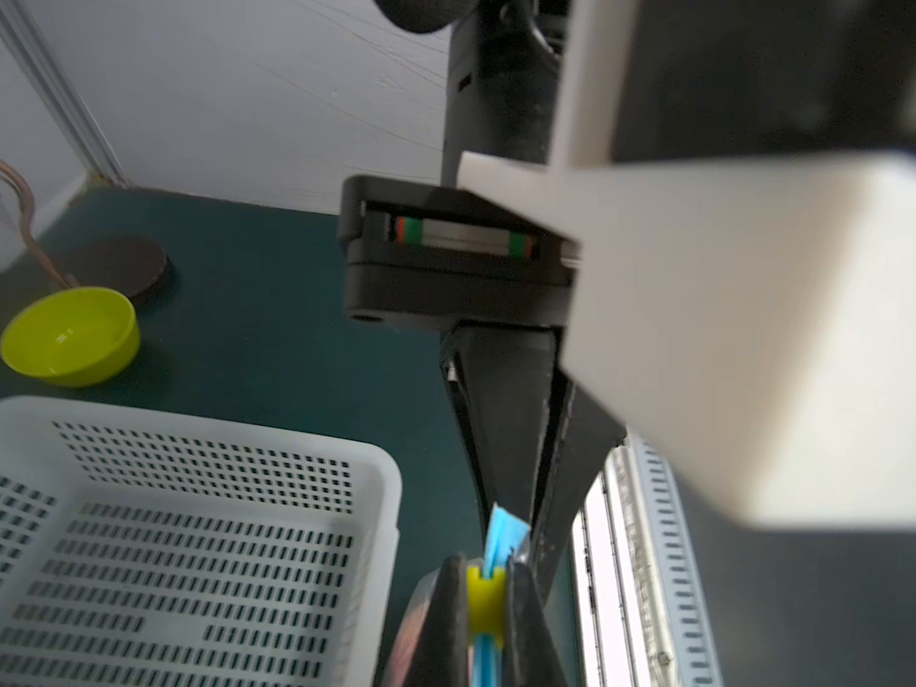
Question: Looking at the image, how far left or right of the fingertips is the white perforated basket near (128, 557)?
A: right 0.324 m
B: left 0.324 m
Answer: B

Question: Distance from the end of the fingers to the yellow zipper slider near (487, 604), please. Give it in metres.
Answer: 0.007 m.

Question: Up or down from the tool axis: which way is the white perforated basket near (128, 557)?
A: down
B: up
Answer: A

